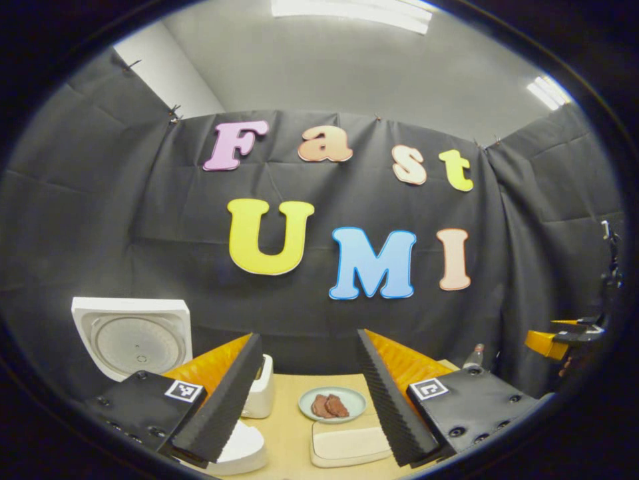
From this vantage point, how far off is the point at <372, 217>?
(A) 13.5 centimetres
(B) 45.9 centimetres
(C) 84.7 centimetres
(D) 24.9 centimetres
C
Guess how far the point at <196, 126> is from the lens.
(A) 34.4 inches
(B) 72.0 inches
A
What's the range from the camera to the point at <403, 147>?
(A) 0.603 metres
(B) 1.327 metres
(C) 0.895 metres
C
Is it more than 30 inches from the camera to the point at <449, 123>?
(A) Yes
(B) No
A
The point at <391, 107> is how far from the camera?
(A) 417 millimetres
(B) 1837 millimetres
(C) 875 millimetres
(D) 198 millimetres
B
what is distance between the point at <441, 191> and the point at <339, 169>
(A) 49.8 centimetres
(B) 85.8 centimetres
A
